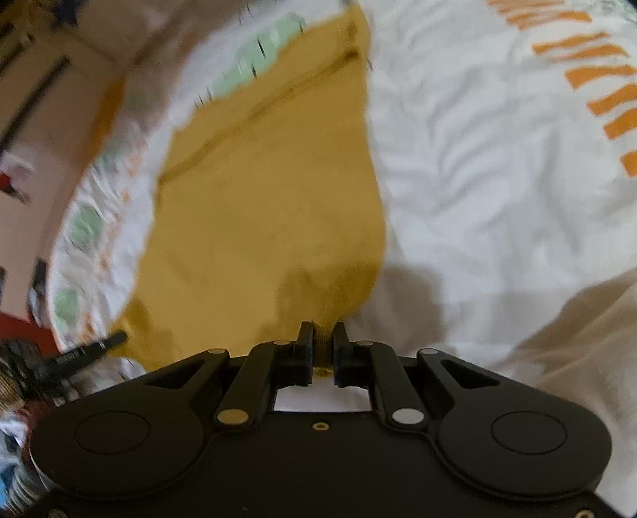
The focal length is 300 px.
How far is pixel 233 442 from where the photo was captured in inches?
1.92

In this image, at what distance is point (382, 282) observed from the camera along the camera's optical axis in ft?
0.593

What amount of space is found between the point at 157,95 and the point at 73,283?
64.9 centimetres

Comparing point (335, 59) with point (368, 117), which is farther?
point (335, 59)

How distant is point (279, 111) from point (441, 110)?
0.644ft

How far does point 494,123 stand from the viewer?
6.69 inches

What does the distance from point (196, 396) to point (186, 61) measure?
1061 millimetres

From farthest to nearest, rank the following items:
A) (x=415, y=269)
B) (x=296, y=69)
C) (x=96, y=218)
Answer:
(x=96, y=218), (x=296, y=69), (x=415, y=269)

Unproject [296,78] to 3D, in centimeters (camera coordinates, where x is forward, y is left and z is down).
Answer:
(31.9, 3.2, -23.0)

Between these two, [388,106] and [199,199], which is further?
[199,199]

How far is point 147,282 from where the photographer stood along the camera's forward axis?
1.219 feet

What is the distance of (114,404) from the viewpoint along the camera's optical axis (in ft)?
0.168

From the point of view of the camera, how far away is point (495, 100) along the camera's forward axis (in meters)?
0.173

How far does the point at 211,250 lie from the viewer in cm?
29.9

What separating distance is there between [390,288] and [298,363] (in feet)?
0.322

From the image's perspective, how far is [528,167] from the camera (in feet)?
0.485

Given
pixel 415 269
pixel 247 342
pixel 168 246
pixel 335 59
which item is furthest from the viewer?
pixel 168 246

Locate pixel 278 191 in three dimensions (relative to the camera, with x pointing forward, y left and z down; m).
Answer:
(0.265, 0.040, -0.065)

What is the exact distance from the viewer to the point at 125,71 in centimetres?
97.0

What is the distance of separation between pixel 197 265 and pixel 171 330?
0.264ft

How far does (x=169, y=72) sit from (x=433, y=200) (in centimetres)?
106.7

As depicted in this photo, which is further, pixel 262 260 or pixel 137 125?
pixel 137 125

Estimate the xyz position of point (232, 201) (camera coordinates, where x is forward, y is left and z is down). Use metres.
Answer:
(0.308, 0.097, -0.067)
